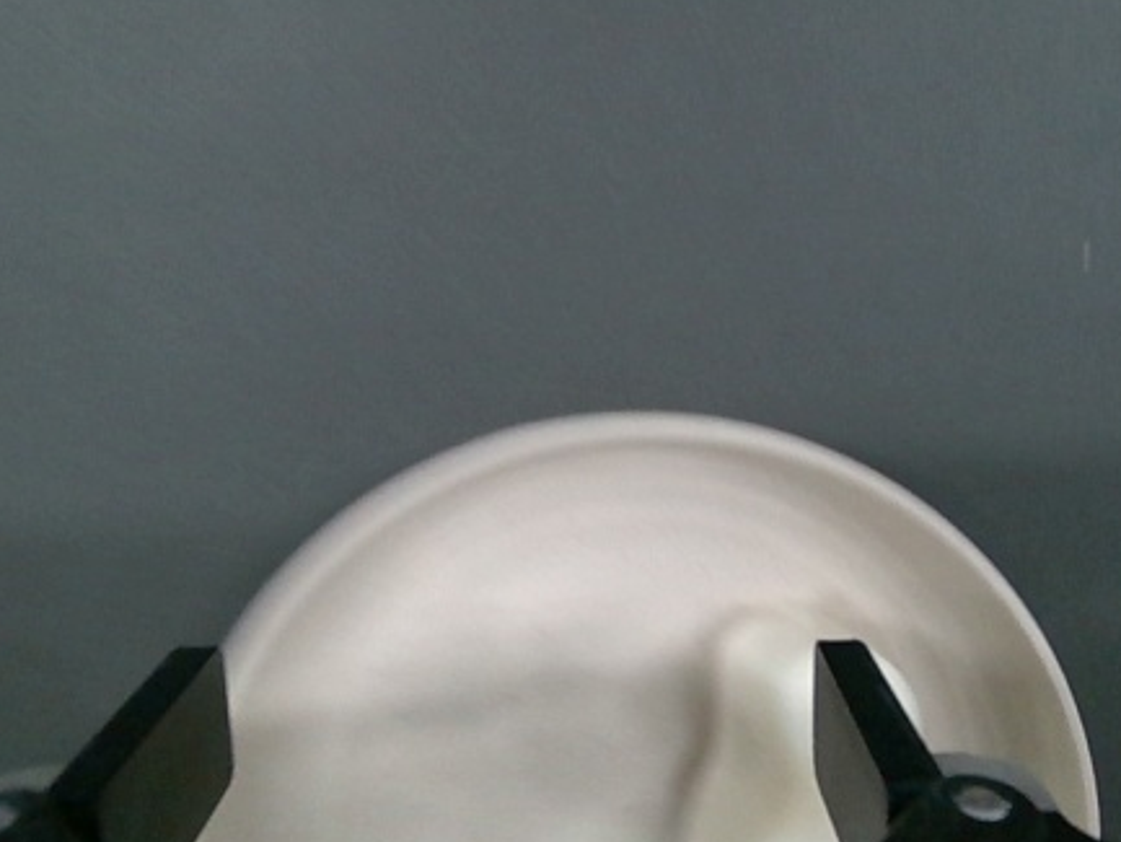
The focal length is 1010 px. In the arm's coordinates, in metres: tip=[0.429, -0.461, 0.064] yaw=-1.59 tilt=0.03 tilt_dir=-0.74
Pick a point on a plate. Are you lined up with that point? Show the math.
Plate: pixel (529, 581)
Spot straight below the gripper: (536, 586)
Gap right in the picture ≈ -0.002 m
Gap up in the picture ≈ 0.001 m
Picture right, in the arm's axes = (cos(yaw), sin(yaw)) = (cos(-1.59), sin(-1.59)) = (-0.019, -1.000)
Picture up, in the arm's axes = (-sin(yaw), cos(yaw)) = (1.000, -0.019)
Move = gap right × picture right + gap up × picture up = -0.002 × (-0.019, -1.000) + 0.001 × (1.000, -0.019) = (0.001, 0.002) m
Target = tip + move = (0.429, -0.461) + (0.001, 0.002) = (0.430, -0.459) m
Length of the move = √(0.001² + 0.002²) = 0.002 m
Lined up (within 0.02 m)? 0.002 < 0.02, so yes
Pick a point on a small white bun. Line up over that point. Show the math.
Small white bun: pixel (741, 799)
Spot straight below the gripper: (536, 586)
Gap right in the picture ≈ 0.046 m
Gap up in the picture ≈ -0.051 m
Picture right, in the arm's axes = (cos(yaw), sin(yaw)) = (cos(-1.59), sin(-1.59)) = (-0.019, -1.000)
Picture up, in the arm's axes = (-sin(yaw), cos(yaw)) = (1.000, -0.019)
Move = gap right × picture right + gap up × picture up = 0.046 × (-0.019, -1.000) + (-0.051) × (1.000, -0.019) = (-0.052, -0.045) m
Target = tip + move = (0.429, -0.461) + (-0.052, -0.045) = (0.377, -0.506) m
Length of the move = √((-0.052)² + (-0.045)²) = 0.069 m
Lined up before moving (within 0.02 m)? 0.069 ≥ 0.02, so no
